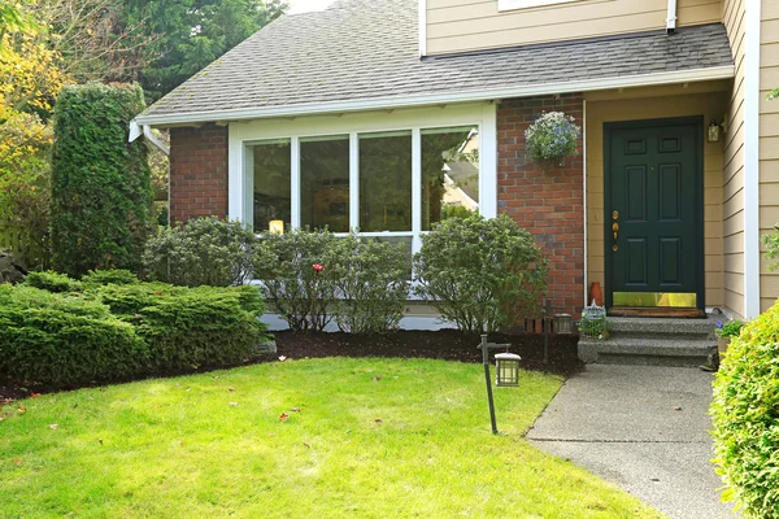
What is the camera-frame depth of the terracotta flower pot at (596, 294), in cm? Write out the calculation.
Edge pixels: (596, 281), (596, 305)
True size parallel to the image plane ≈ 28.1 cm
Apparent size = 305 − 281 = 24 px
Focal length ≈ 600 px
Distance from the camera = focal length × true size / apparent size = 600 × 28.1 / 24 = 702.5 cm
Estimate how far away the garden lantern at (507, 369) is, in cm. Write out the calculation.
Edge pixels: (507, 352), (507, 387)
True size parallel to the image plane ≈ 21.3 cm
Apparent size = 387 − 352 = 35 px
Distance from the camera = focal length × true size / apparent size = 600 × 21.3 / 35 = 365.1 cm
